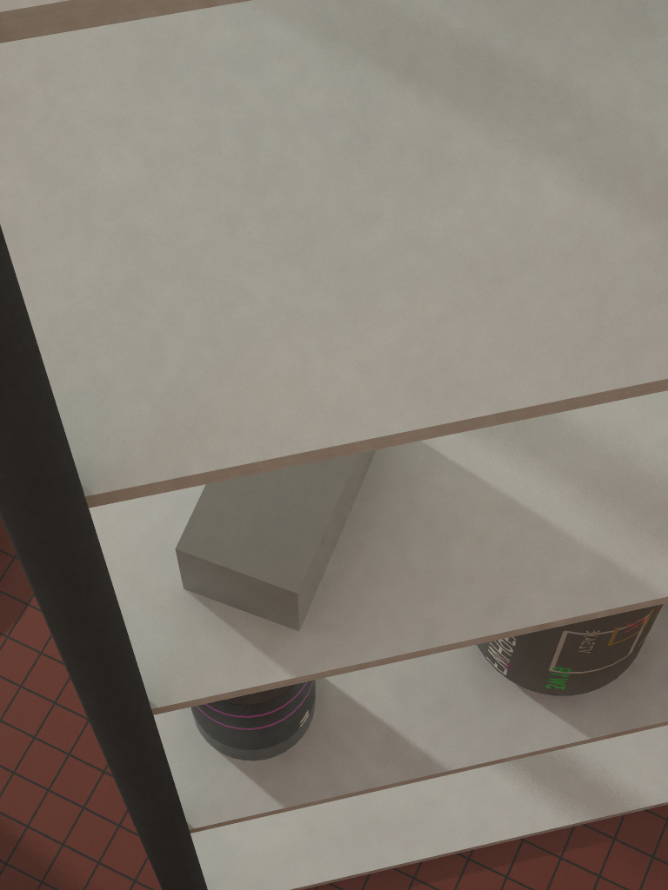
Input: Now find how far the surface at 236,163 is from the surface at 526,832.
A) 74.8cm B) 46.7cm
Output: B
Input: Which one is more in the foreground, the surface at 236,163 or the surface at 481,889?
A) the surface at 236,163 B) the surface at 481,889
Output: A
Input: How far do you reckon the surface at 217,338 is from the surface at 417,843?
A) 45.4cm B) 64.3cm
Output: A
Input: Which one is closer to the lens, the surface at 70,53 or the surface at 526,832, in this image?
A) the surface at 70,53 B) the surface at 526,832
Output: A
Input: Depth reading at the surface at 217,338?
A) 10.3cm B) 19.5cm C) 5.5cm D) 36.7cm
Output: D
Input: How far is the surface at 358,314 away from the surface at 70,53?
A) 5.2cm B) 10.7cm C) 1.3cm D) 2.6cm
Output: B
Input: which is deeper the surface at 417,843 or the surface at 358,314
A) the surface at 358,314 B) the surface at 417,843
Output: B
